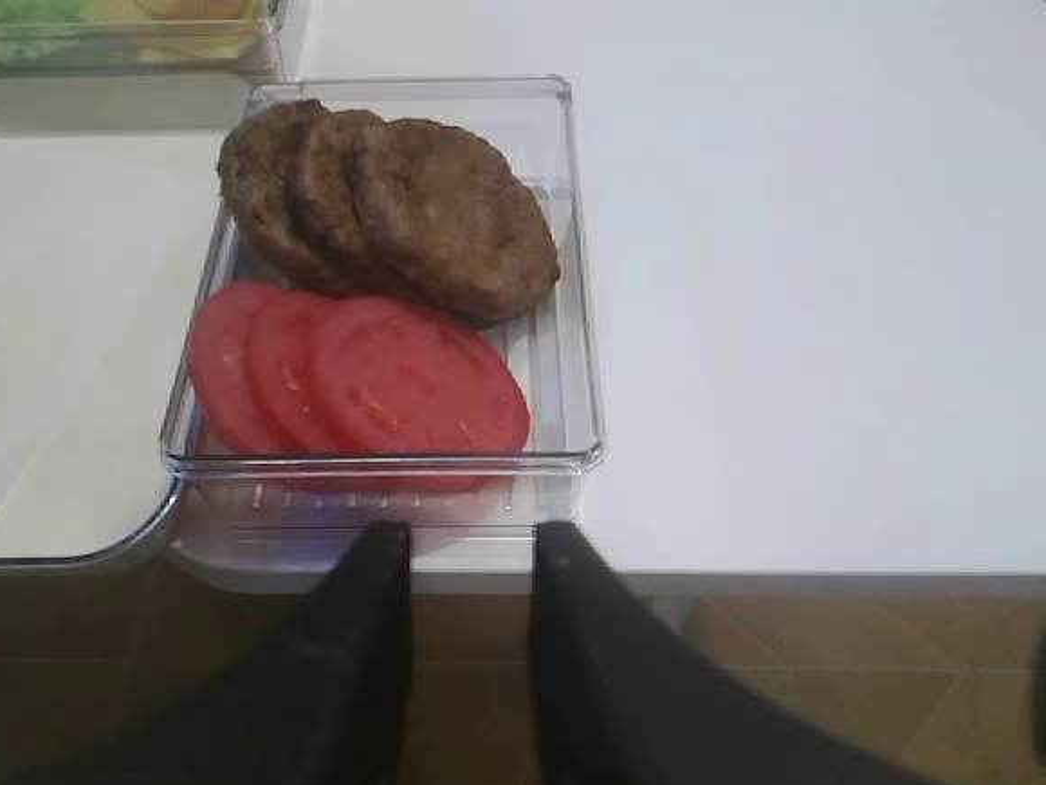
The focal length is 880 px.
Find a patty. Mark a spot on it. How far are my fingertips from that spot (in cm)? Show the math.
Where the fingertips would meet: pixel (470, 586), depth ≈ 12.2 cm
Patty: pixel (446, 215), depth ≈ 32.1 cm
Ahead = object depth − fingertip depth = 32.1 − 12.2 = 19.9 cm
Right of the fingertips ≈ -1.0 cm
Down from the fingertips ≈ -9.4 cm
Straight-line distance = √(ahead² + right² + down²) = √(19.9² + (-1.0)² + (-9.4)²) = 22.0 cm
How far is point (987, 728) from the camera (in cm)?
103.8
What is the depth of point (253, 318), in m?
0.302
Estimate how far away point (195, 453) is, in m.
0.286
